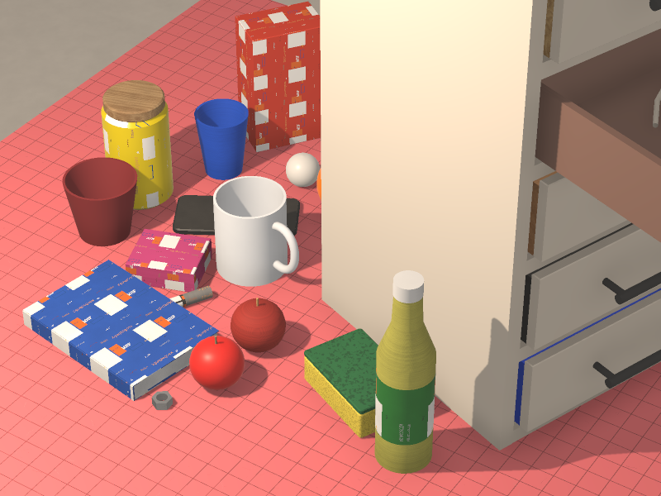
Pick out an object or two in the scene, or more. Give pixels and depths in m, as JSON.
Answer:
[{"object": "sponge", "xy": [346, 378], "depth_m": 1.958}, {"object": "box", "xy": [169, 259], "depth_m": 2.140}]

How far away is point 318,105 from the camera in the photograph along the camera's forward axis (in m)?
2.359

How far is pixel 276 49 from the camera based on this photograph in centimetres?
228.4

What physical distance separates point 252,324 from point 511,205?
15.53 inches

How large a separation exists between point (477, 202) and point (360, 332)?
287mm

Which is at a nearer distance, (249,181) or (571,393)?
(571,393)

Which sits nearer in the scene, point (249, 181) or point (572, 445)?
point (572, 445)

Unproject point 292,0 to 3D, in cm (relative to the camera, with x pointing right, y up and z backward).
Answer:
(-9.0, 58.0, -431.7)

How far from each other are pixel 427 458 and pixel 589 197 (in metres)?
0.329

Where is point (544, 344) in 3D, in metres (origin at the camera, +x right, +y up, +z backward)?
(0.215, -0.097, -1.858)

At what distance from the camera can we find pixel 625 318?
192.7 centimetres

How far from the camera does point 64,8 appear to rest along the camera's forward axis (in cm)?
428.9

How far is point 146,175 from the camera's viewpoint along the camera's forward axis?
7.320 ft

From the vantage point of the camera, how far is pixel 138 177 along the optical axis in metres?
2.230

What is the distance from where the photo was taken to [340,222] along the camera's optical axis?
202.4cm

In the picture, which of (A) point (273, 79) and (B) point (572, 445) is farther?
(A) point (273, 79)

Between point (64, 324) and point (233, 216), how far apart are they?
22.6 centimetres

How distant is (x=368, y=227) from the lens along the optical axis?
1.978 meters
